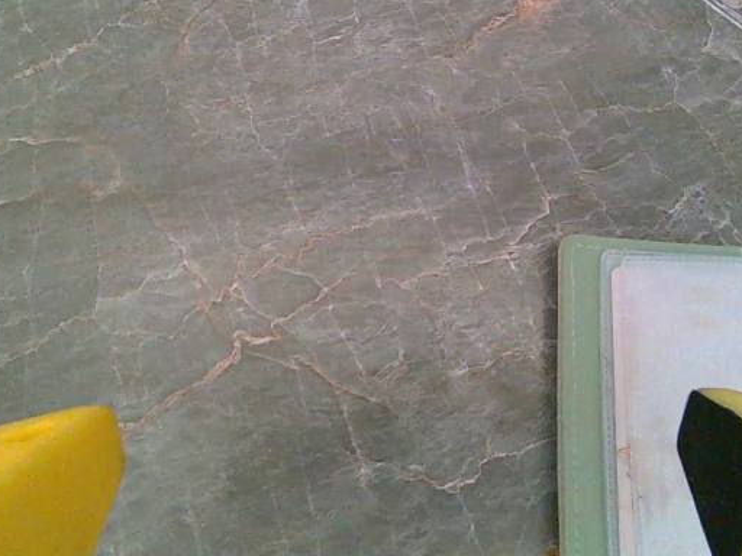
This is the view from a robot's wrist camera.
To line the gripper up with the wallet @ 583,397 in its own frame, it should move 5.4 centimetres to the right and 5.1 centimetres down.
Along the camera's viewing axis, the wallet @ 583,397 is 16.7 centimetres out.
